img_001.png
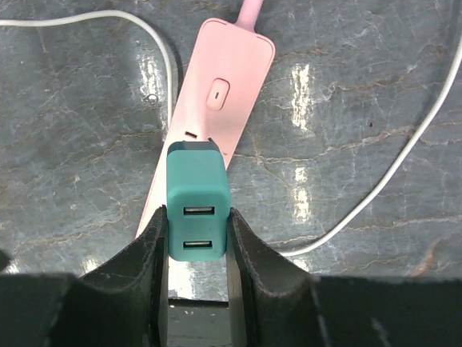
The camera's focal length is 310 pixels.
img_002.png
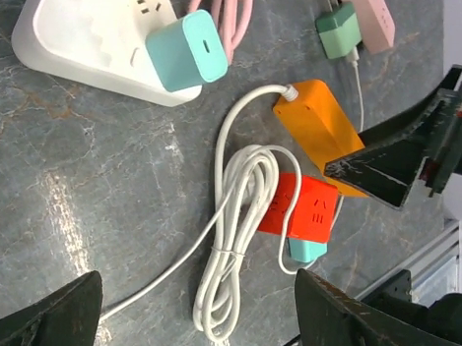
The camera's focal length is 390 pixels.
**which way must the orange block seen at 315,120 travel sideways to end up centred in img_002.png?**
left

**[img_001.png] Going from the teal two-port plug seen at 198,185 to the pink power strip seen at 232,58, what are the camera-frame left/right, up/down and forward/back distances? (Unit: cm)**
right by 1.8 / up by 7.0 / forward by 5.5

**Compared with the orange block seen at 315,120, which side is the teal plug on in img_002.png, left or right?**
left

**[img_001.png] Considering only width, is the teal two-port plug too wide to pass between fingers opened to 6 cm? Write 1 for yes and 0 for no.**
0

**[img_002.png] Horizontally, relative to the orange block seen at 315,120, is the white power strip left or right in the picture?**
left

